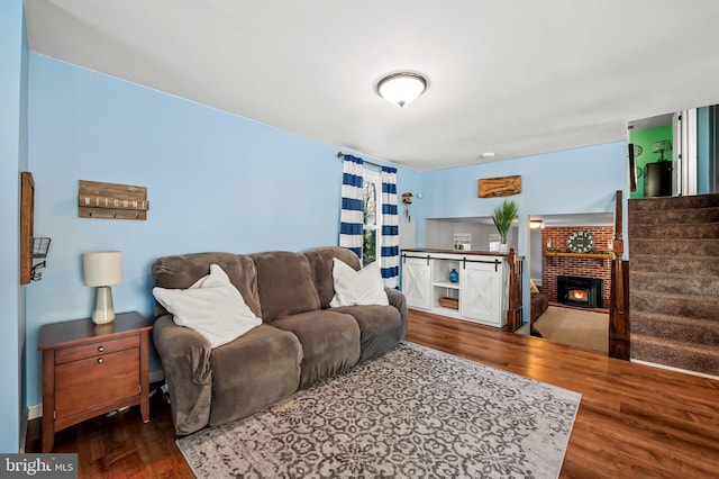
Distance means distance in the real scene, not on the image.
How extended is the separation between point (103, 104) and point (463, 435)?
11.0 ft

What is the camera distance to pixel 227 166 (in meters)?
2.89

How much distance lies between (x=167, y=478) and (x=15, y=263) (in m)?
1.29

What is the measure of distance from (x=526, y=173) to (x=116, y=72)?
15.4 feet

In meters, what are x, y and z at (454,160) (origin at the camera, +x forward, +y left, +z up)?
(4.58, -1.45, 1.21)

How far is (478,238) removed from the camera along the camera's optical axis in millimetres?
6773

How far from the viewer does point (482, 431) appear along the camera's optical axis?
1.85 meters

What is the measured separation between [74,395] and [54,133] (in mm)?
1705

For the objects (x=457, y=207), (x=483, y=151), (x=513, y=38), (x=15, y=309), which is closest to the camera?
(x=15, y=309)

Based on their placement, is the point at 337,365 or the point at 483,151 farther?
the point at 483,151

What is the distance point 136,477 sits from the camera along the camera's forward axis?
148 cm

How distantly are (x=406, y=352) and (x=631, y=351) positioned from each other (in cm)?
225

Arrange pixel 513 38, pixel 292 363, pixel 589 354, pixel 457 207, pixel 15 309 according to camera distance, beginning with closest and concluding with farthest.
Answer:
pixel 15 309 → pixel 513 38 → pixel 292 363 → pixel 589 354 → pixel 457 207

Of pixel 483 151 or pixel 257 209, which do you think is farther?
pixel 483 151

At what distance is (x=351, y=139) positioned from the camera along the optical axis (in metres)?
3.69

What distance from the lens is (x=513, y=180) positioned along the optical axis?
4.37 metres

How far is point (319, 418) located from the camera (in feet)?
6.42

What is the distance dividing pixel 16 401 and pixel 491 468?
240 cm

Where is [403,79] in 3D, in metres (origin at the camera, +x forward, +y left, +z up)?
(2.15, -0.32, 1.15)

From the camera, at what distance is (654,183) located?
3643 mm

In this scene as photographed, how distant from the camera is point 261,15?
1.61 m

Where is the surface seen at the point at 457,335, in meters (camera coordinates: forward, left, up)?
(3.67, -1.21, -1.18)

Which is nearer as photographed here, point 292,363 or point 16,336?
point 16,336
